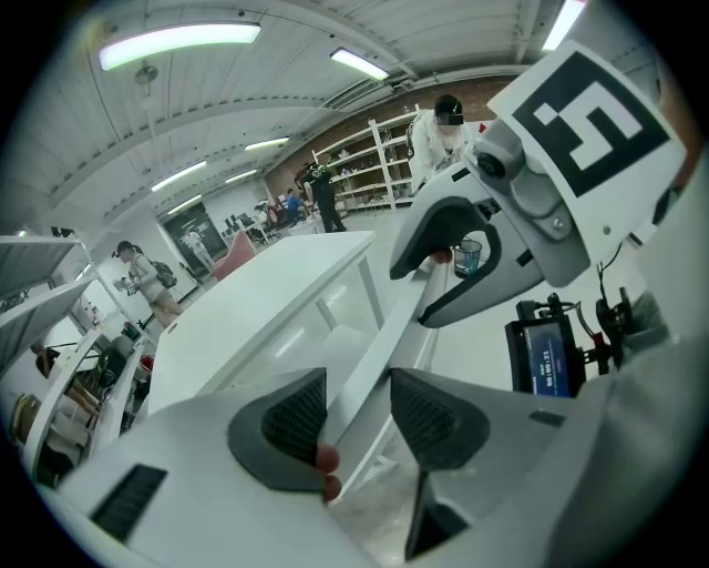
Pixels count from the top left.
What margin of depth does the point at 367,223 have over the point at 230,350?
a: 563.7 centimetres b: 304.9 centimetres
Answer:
b
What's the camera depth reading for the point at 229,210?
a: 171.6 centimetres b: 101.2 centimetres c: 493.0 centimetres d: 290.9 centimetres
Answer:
c
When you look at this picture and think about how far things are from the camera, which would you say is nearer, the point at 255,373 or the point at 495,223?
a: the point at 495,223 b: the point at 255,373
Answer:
a
